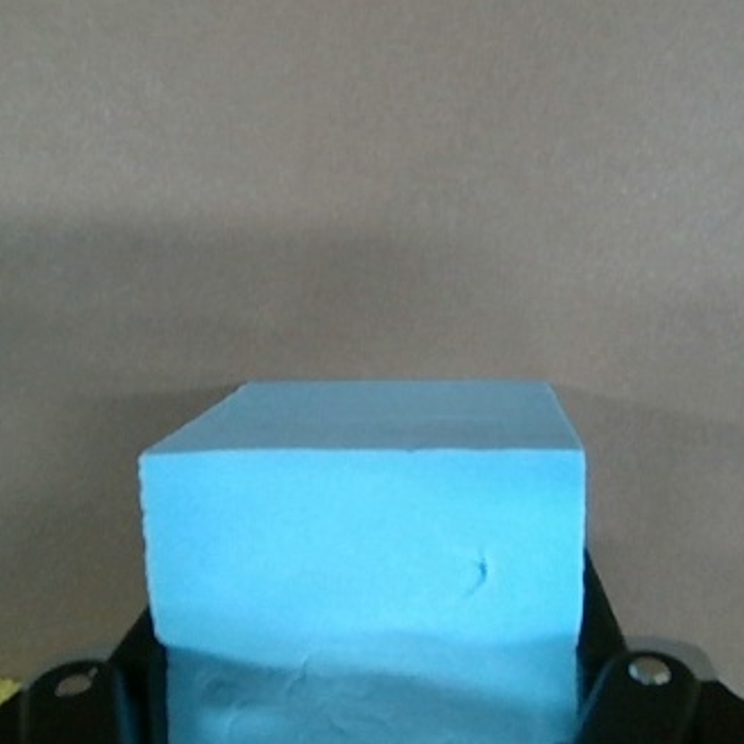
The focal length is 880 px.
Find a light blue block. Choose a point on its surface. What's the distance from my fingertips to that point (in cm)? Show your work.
Where the fingertips would meet: at (385, 586), depth ≈ 16.4 cm
Light blue block: at (364, 547), depth ≈ 11.4 cm
Ahead = object depth − fingertip depth = 11.4 − 16.4 = -5.0 cm
Right of the fingertips ≈ 0.0 cm
Down from the fingertips ≈ -2.3 cm
Total distance = √(ahead² + right² + down²) = √((-5.0)² + 0.0² + (-2.3)²) = 5.5 cm
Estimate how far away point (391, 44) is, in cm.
17.3
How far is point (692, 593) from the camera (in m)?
0.17
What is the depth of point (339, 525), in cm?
11.4
